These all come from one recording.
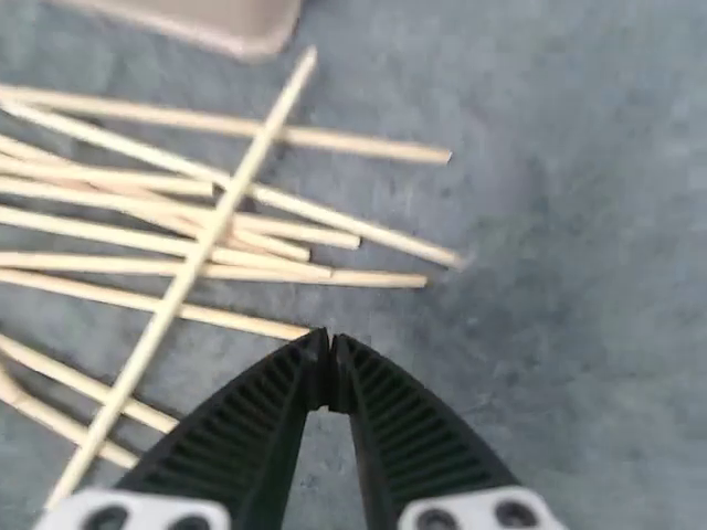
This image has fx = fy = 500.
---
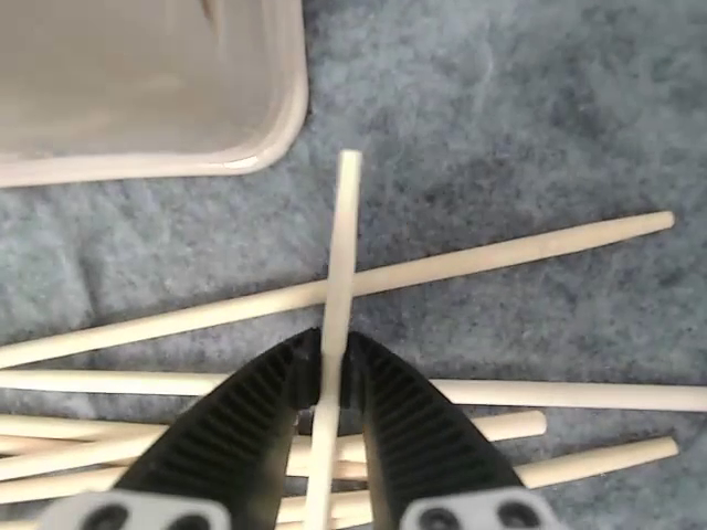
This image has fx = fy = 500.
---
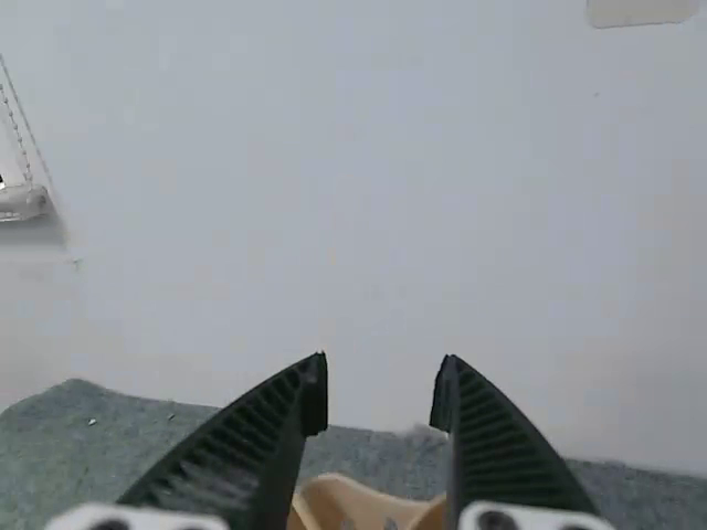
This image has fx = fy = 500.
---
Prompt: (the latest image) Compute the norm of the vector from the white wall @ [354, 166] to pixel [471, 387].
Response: about 0.307 m

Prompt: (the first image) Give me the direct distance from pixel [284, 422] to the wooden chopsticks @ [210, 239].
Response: about 0.110 m

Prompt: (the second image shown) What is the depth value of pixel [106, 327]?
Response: about 0.133 m

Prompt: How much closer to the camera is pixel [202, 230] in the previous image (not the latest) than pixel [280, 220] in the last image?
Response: 0.314 m

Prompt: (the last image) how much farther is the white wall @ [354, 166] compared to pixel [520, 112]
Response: about 0.058 m

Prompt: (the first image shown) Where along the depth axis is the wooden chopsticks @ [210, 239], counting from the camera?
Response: about 0.190 m

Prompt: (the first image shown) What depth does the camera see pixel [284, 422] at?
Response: about 0.097 m

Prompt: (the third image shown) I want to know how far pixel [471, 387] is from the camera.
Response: about 0.109 m

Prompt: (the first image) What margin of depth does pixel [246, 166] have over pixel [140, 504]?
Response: about 0.121 m

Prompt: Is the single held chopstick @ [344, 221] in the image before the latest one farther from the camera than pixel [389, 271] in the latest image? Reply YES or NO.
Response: NO

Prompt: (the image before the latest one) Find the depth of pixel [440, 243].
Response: about 0.122 m

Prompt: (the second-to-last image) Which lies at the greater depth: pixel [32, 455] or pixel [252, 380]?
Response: pixel [32, 455]

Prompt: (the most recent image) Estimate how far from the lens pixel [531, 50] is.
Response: about 0.318 m

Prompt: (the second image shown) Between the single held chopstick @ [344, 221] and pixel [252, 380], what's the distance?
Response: about 0.042 m

